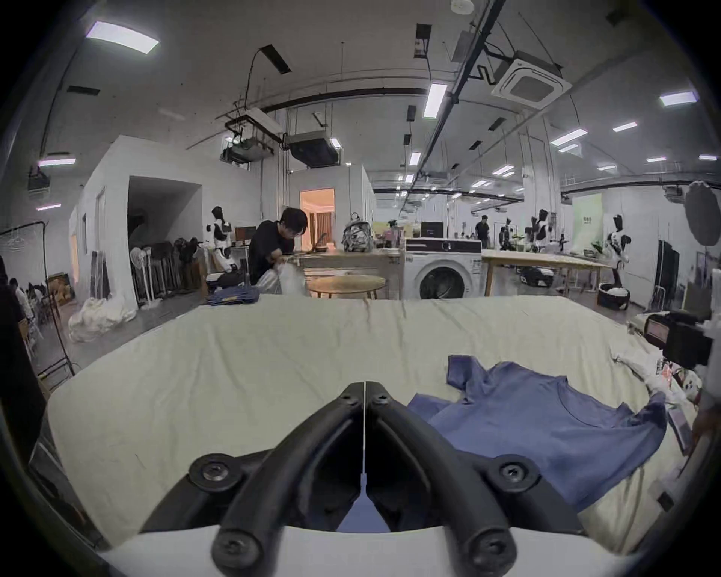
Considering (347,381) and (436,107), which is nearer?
(347,381)

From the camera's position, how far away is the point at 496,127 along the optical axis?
17.830 feet

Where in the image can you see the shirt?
(546, 422)

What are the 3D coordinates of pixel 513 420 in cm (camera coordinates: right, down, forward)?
(27.7, 23.8, 27.5)

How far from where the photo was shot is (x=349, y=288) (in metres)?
1.782

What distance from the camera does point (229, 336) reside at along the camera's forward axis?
0.600 metres

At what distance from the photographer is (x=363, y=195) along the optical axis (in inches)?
248.51

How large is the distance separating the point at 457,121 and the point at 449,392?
8.693 meters

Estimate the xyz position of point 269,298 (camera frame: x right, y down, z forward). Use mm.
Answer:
(-458, 48, 1011)

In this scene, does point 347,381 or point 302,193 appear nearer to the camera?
point 347,381

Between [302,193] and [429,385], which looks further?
[302,193]

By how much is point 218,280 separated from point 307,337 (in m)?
3.435

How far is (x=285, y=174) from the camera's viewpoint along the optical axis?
19.290 ft

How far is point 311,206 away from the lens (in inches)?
273.91

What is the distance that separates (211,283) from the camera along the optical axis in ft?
10.538

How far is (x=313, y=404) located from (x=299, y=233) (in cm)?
148.2

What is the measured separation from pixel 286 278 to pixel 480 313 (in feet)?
4.548

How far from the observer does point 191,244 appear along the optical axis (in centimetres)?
344.7
